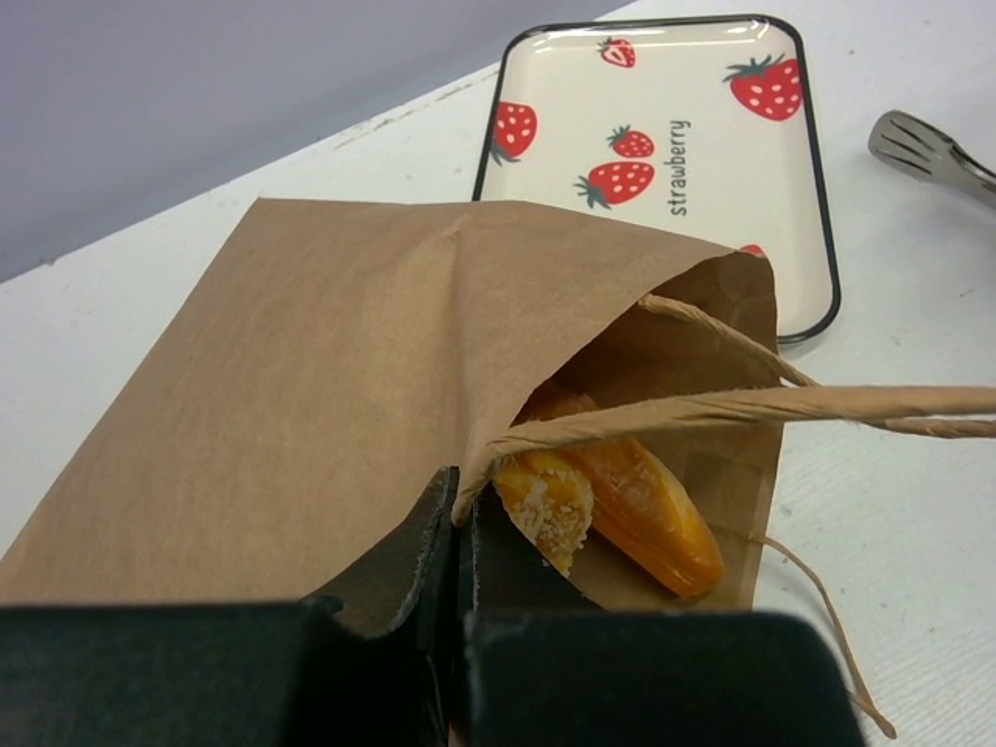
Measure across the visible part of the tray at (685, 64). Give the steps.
True span ≈ 27.2 cm
Edges: (473, 193), (821, 176)
Apparent span = √((821 - 473)² + (193 - 176)²) = 348 px
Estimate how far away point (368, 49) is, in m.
0.553
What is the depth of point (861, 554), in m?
0.338
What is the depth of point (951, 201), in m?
0.443
